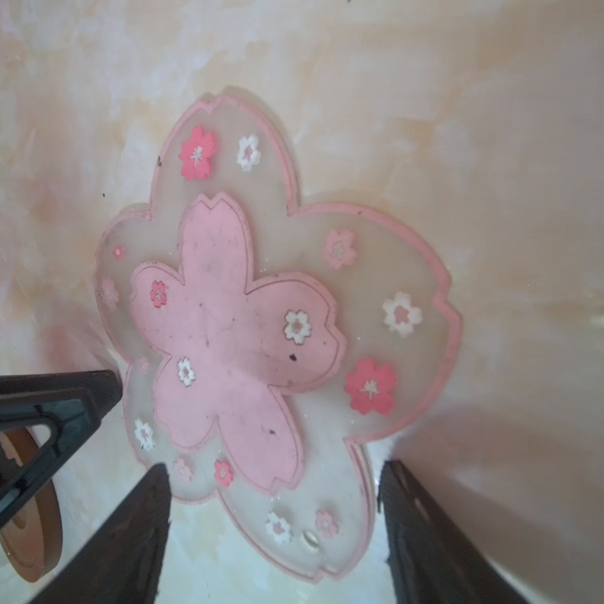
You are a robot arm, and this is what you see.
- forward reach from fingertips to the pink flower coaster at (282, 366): 29 mm
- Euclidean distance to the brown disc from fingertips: 252 mm
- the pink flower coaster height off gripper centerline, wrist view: up: 15 mm
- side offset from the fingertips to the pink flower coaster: right: 4 mm
